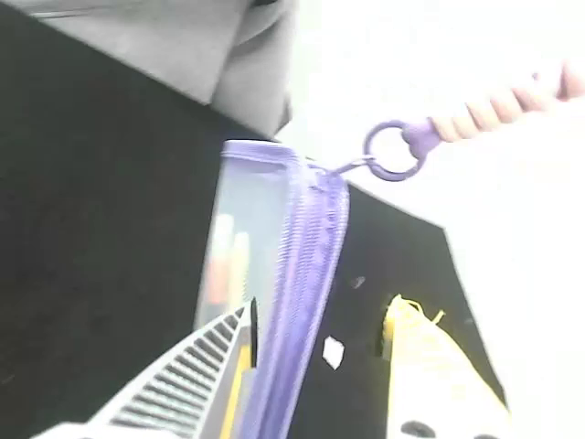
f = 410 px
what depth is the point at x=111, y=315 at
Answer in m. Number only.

0.298

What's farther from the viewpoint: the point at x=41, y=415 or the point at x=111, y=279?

point at x=111, y=279

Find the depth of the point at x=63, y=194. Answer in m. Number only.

0.321

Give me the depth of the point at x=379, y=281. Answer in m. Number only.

0.546

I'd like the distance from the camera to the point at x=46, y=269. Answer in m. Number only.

0.285

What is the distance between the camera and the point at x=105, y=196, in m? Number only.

0.343

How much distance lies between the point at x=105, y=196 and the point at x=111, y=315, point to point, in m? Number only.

0.101

